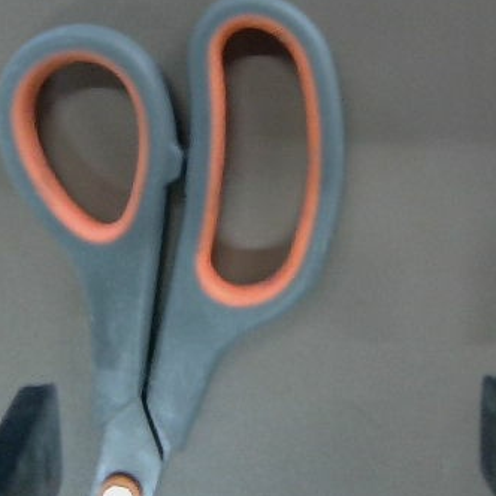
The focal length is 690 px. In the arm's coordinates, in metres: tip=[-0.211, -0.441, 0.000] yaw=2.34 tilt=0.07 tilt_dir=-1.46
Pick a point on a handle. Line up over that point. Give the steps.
Handle: at (208, 311)
Going straight down, the gripper lands at: (265, 384)
Error right in the image ~ -0.013 m
Error up in the image ~ 0.021 m
Image right, in the arm's axes = (cos(yaw), sin(yaw)) = (cos(2.34), sin(2.34)) = (-0.696, 0.718)
Image up, in the arm's axes = (-sin(yaw), cos(yaw)) = (-0.718, -0.696)
Move = error right * image right + error up * image up = -0.013 * (-0.696, 0.718) + 0.021 * (-0.718, -0.696) = (-0.006, -0.024) m
Goal = tip + move = (-0.211, -0.441) + (-0.006, -0.024) = (-0.217, -0.465) m
Length of the move = sqrt((-0.006)**2 + (-0.024)**2) = 0.025 m
Lined up to begin with (within 0.02 m)? 0.025 >= 0.02, so no
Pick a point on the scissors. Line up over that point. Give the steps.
Scissors: at (148, 389)
Going straight down, the gripper lands at: (265, 384)
Error right in the image ~ -0.028 m
Error up in the image ~ 0.001 m
Image right, in the arm's axes = (cos(yaw), sin(yaw)) = (cos(2.34), sin(2.34)) = (-0.696, 0.718)
Image up, in the arm's axes = (-sin(yaw), cos(yaw)) = (-0.718, -0.696)
Move = error right * image right + error up * image up = -0.028 * (-0.696, 0.718) + 0.001 * (-0.718, -0.696) = (0.019, -0.021) m
Goal = tip + move = (-0.211, -0.441) + (0.019, -0.021) = (-0.192, -0.462) m
Length of the move = sqrt(0.019**2 + (-0.021)**2) = 0.028 m
Lined up to begin with (within 0.02 m)? 0.028 >= 0.02, so no
